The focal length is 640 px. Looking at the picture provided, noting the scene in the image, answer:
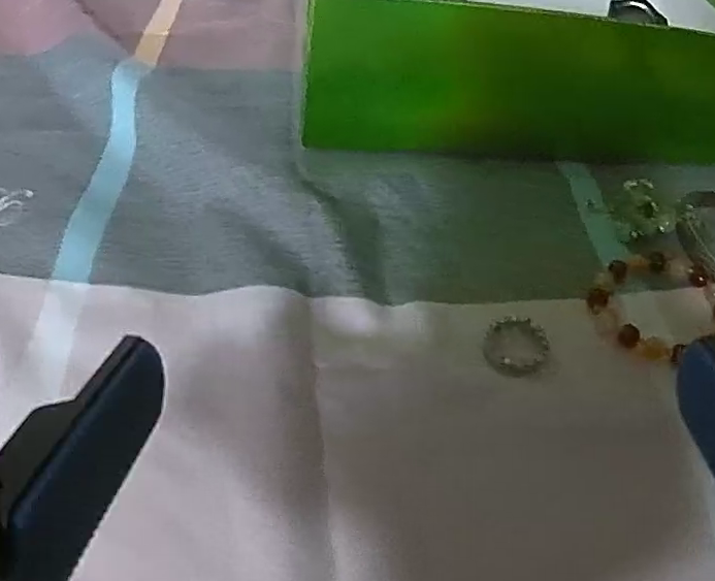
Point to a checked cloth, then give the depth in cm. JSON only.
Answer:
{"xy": [212, 166], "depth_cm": 24.5}

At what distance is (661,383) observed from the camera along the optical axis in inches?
7.80

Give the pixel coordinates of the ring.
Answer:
[518,347]

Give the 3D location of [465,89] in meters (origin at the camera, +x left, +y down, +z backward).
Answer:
(-0.044, -0.081, -0.245)

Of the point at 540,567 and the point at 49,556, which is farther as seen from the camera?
the point at 540,567

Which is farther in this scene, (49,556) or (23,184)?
(23,184)

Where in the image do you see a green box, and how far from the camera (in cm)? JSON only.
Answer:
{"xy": [562, 84], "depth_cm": 24.4}

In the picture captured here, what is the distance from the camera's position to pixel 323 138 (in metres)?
0.262

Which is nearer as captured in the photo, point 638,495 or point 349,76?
point 638,495

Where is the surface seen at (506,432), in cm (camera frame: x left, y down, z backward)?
(-4.3, 4.4, -18.5)

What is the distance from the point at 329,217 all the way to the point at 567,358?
9.8 cm

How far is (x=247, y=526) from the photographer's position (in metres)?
0.160

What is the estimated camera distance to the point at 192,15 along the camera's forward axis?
345mm

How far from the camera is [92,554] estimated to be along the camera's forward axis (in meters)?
0.148

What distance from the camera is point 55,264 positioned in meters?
0.211

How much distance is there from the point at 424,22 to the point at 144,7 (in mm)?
217

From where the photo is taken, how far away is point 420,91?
0.245 metres

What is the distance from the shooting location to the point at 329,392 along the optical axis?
0.624ft

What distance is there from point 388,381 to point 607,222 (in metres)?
0.124

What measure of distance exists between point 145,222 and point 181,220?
0.045ft
